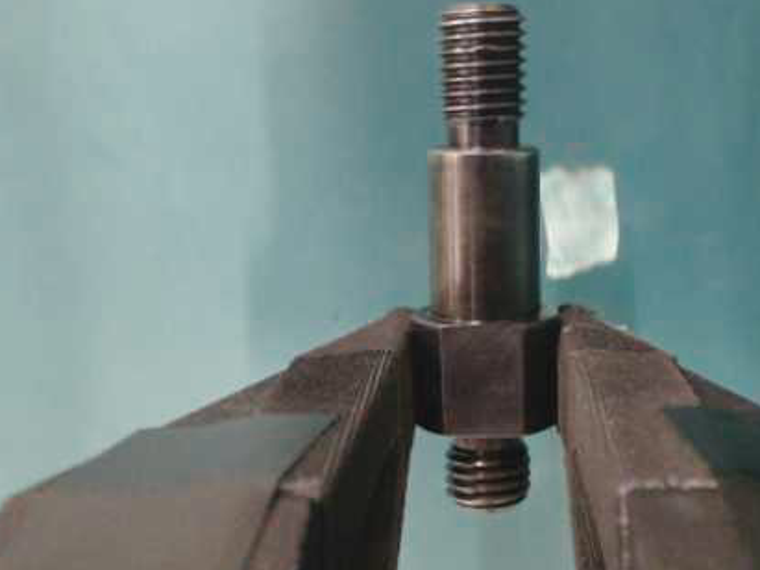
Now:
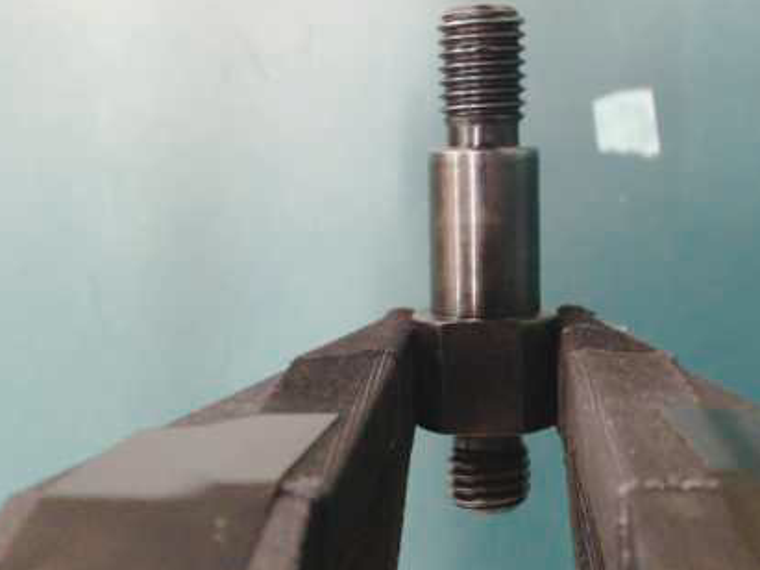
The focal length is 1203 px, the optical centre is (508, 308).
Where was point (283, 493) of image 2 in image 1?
on the gripper
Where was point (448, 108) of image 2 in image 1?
moved
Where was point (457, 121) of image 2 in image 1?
moved
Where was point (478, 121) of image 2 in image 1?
moved
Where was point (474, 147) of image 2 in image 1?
moved
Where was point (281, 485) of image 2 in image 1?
on the gripper
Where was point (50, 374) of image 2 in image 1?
out of view
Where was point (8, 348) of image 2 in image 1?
out of view
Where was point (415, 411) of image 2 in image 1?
on the gripper
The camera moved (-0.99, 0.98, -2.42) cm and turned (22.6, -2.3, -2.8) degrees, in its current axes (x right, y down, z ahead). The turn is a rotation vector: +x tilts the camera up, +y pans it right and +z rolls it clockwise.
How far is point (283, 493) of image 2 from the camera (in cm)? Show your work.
Same point in image 1: it moves with the camera, so can't triangulate
Depth by eye ≈ 9.2 cm
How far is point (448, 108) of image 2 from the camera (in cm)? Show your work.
Same point in image 1: it moved, so can't triangulate
Depth by eye ≈ 14.9 cm
